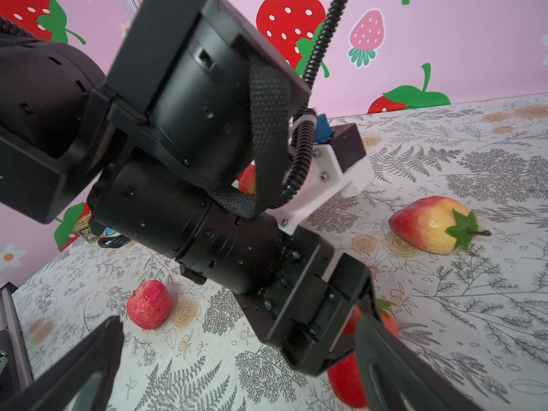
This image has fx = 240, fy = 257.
- How far must I push the gripper forward so the fingertips line up with the stalked strawberry at pixel <437, 224>?
[A] 130 mm [B] 62 mm
- [A]
- After a 120 mm push forward along its pointing axis, is the end effector still shy of the pinkish-red round plastic fruit at pixel <148, 304>?
[A] No [B] Yes
- [B]
- Give the lateral move that would center the gripper on the stalked strawberry at pixel <437, 224>.
[A] 196 mm right [B] 196 mm left
- [A]
- what sideways move puts the gripper in line with the pinkish-red round plastic fruit at pixel <148, 304>?
[A] 115 mm right [B] 115 mm left
- [B]
